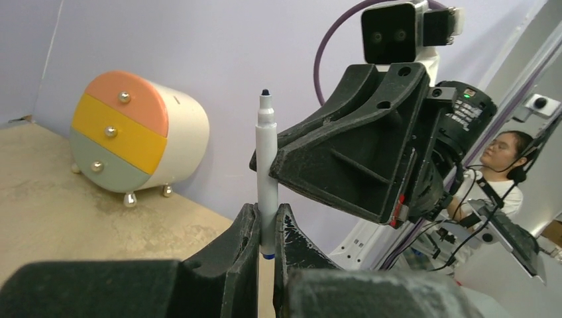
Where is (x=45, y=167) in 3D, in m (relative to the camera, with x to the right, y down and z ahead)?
(-0.501, 0.011, 0.589)

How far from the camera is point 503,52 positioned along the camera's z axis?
0.73 m

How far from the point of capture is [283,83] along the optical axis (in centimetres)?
71.0

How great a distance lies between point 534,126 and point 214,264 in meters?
0.86

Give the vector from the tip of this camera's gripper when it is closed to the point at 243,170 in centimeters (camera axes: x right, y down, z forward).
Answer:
(-10.7, 0.0, 63.7)

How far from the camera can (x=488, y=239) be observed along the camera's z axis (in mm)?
726

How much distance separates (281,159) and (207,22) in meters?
0.67

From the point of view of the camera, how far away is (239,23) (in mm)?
670

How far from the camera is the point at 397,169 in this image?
6.46 inches

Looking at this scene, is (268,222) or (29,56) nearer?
(268,222)

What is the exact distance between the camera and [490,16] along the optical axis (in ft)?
2.31

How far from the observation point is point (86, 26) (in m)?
0.68

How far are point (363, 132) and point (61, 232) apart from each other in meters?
0.55

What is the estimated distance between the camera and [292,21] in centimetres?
66.6

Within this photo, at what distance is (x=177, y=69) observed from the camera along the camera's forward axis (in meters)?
0.71

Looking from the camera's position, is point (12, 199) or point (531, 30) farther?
point (531, 30)

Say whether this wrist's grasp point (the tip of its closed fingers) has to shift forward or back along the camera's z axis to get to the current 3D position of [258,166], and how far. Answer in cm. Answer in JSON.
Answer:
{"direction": "back", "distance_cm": 2.7}

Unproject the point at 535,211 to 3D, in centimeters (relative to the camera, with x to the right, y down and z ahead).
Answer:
(222.5, 44.1, 250.2)

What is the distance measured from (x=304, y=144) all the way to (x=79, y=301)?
0.340ft

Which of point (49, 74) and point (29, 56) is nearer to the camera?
point (29, 56)

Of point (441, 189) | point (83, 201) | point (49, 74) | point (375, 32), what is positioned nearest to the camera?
point (375, 32)

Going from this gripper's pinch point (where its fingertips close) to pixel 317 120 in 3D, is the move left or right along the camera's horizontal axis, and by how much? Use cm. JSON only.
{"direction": "right", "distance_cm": 2.5}

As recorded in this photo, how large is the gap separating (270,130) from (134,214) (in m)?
0.59

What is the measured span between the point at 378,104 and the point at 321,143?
0.160 feet

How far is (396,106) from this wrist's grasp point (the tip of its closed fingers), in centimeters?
8.8

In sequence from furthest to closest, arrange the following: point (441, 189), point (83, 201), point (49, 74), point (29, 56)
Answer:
point (49, 74), point (29, 56), point (83, 201), point (441, 189)

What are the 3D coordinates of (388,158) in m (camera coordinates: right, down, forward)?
(0.060, -0.002, 0.165)
